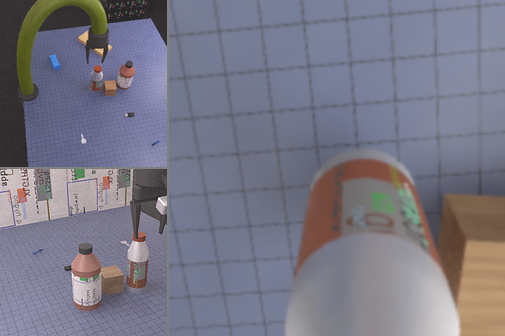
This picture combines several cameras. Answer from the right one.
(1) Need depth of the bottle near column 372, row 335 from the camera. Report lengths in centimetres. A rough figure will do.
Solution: 13 cm
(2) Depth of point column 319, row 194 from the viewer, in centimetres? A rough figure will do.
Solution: 21 cm
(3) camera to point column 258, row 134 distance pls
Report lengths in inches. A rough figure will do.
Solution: 10 in
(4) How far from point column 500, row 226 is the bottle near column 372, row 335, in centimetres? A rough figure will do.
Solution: 11 cm
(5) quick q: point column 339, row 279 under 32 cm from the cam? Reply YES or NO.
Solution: YES
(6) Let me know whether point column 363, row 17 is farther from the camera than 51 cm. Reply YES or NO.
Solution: NO
